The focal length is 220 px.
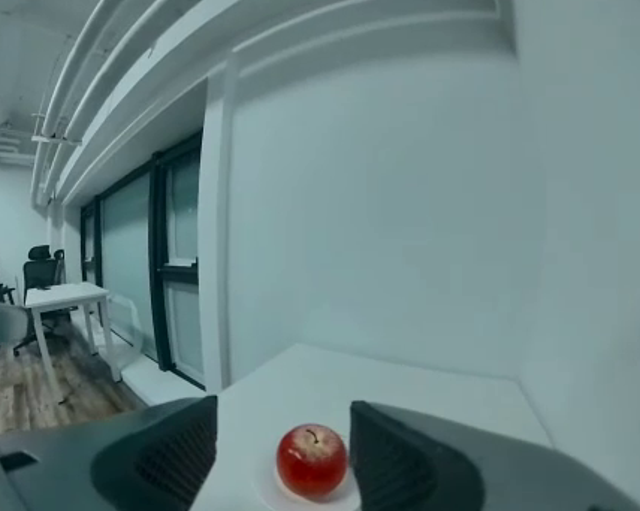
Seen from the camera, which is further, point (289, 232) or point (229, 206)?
point (229, 206)

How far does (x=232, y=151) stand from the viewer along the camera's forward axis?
0.783 meters

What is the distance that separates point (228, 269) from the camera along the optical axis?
2.595 ft

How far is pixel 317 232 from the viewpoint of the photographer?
646 mm

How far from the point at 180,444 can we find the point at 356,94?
77.1cm

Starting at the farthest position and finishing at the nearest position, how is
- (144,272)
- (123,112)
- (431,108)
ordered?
1. (144,272)
2. (123,112)
3. (431,108)

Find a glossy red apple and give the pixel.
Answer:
(314, 460)

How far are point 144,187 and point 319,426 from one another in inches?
85.60

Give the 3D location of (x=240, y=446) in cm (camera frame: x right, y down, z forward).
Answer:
(-10.9, 27.6, 24.3)

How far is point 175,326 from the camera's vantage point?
56.86 inches

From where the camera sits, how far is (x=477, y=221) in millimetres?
488

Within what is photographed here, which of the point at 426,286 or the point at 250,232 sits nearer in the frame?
the point at 426,286

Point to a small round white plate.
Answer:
(317, 508)

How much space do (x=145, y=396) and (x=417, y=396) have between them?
1.683 metres

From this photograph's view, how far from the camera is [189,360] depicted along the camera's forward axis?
1405 millimetres

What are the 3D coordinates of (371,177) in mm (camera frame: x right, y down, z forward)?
(135, -205, 586)

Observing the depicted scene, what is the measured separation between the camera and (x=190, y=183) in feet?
4.387

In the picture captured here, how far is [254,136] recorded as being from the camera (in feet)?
2.427

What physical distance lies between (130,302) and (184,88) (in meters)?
1.944
